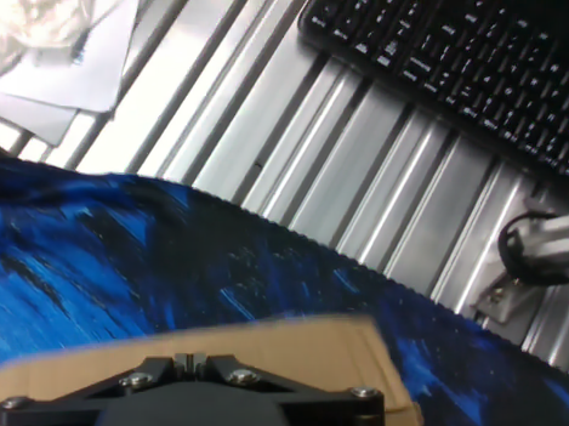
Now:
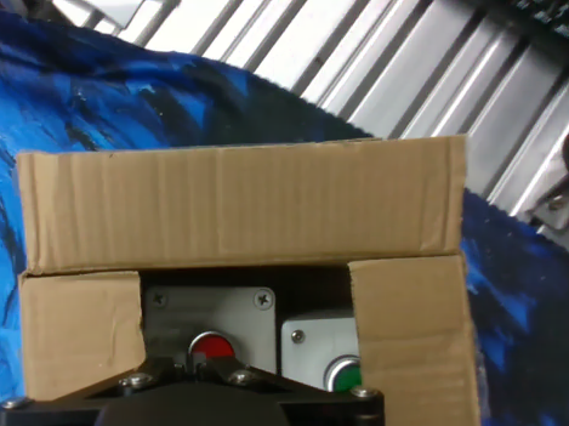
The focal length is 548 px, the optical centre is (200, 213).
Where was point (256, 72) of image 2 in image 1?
[196, 184]
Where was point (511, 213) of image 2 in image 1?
[456, 309]
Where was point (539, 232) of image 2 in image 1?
[484, 327]
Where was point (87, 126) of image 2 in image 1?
[23, 255]
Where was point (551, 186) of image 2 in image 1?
[491, 280]
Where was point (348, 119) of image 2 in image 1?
[291, 223]
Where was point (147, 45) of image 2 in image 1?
[81, 165]
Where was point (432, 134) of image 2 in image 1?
[374, 232]
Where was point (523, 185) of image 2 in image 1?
[466, 276]
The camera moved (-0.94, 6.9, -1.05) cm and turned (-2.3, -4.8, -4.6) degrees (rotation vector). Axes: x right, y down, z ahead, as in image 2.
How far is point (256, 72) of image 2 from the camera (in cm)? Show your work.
In image 1: (196, 184)
Lens distortion: small
Without the rotation = (196, 184) rotated by (2.3, 4.8, 4.6) degrees = (245, 163)
Shift in y = 163 - 72 = 91 px
Pixels from centre = 163 - 213 = -50 px
Depth = (focal length * move down - pixels from centre * move ahead) / shift = (548 * 6.9 - (-50) * (-1.05)) / 91 = (3781.2 - 52.5) / 91 = 3728.7 / 91 = 41.0 cm
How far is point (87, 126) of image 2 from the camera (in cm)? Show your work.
In image 1: (23, 255)
Lens distortion: small
Without the rotation = (23, 255) rotated by (2.3, 4.8, 4.6) degrees = (71, 220)
Shift in y = 220 - 126 = 94 px
Pixels from centre = 220 - 213 = 7 px
Depth = (focal length * move down - pixels from centre * move ahead) / shift = (548 * 6.9 - 7 * (-1.05)) / 94 = (3781.2 - (-7.35)) / 94 = 3788.55 / 94 = 40.3 cm
